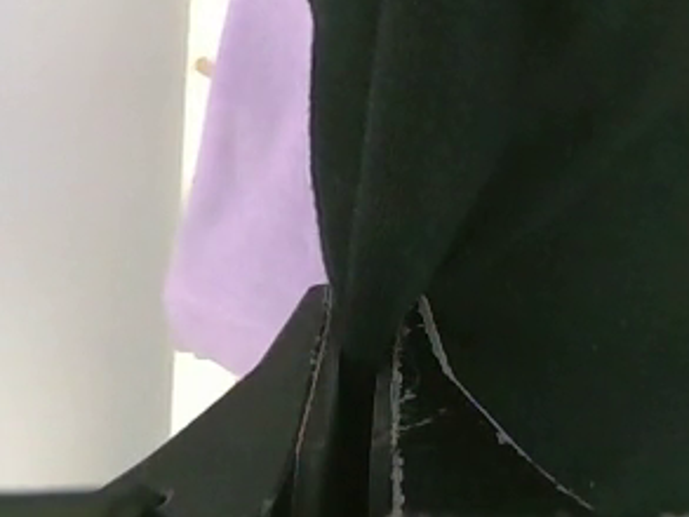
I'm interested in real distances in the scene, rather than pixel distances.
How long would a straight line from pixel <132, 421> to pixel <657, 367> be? 0.277 metres
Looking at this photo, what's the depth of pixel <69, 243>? 0.370 metres
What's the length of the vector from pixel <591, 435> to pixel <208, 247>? 0.190 metres
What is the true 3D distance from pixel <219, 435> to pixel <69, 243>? 0.297 metres
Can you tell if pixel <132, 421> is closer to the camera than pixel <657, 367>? no
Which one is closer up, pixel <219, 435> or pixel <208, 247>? pixel <219, 435>
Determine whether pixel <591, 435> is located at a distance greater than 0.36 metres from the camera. no
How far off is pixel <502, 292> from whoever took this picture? 0.179 metres
